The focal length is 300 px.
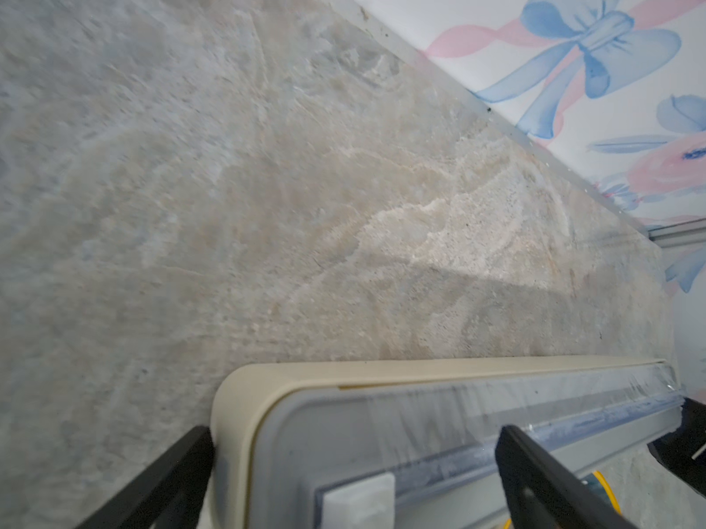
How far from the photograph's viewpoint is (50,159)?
0.100m

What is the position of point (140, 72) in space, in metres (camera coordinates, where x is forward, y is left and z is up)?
(0.118, 0.083, 0.070)

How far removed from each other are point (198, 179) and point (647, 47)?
1.119 ft

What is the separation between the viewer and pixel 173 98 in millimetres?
123

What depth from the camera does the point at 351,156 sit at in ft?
0.554

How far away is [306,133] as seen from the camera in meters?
0.155

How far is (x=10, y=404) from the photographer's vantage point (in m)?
0.088

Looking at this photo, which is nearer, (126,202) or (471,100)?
(126,202)

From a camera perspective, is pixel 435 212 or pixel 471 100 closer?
pixel 435 212

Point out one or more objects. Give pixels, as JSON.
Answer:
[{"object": "white slider", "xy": [360, 499]}, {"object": "plastic wrap box", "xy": [398, 379]}]

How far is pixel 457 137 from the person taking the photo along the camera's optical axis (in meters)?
0.226

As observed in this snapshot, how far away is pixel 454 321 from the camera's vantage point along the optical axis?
19.6cm

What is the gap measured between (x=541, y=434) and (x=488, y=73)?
0.872ft

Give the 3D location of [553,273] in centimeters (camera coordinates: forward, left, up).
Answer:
(28.1, -19.3, -0.8)

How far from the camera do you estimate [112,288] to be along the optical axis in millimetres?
104

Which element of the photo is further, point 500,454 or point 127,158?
point 127,158

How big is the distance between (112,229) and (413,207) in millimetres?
151

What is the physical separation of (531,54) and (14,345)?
1.128ft
